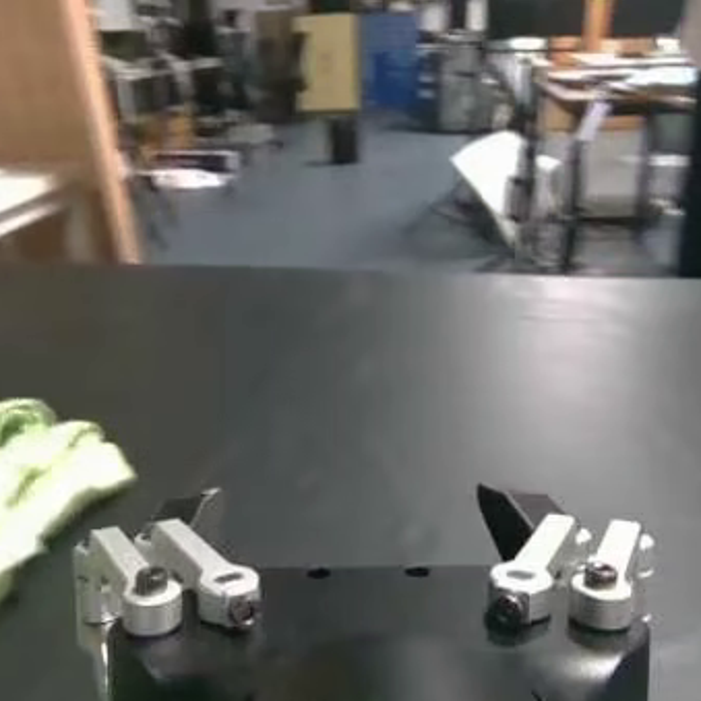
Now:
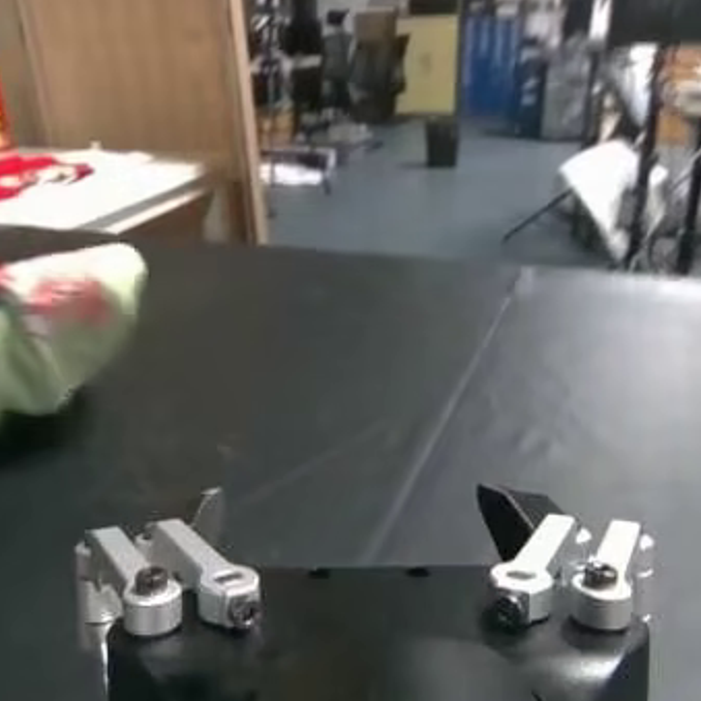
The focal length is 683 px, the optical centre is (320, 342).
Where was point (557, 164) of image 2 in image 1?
[450, 156]
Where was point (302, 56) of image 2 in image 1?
[199, 58]
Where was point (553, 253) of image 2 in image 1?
[452, 243]
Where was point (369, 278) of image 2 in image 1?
[185, 296]
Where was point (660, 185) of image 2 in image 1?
[549, 171]
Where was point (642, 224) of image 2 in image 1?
[532, 211]
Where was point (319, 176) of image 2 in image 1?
[220, 179]
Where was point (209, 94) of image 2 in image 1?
[67, 99]
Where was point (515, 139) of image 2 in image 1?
[414, 133]
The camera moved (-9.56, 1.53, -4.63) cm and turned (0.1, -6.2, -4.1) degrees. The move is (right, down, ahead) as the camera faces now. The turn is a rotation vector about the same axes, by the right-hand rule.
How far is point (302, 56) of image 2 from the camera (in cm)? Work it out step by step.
In image 1: (199, 58)
Lens distortion: small
Corrected for the turn = (199, 58) rotated by (-0.1, 6.2, 4.1) degrees = (294, 57)
Parallax in x = 294 − 302 = -8 px, too small to triangulate
Estimated depth ≈ 669.7 cm
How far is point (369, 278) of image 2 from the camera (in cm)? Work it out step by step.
In image 1: (185, 296)
Lens distortion: small
Corrected for the turn = (185, 296) rotated by (-0.1, 6.2, 4.1) degrees = (264, 291)
Parallax in x = 264 − 369 = -105 px
Pixels from centre = 264 − 320 = -56 px
Depth = (focal length × move right − pixels from centre × move ahead) / parallax = (683 × (-9.56) − (-56) × (-4.63)) / (-105) = (-6529.48 − 259.28) / (-105) = -6788.76 / (-105) = 64.7 cm
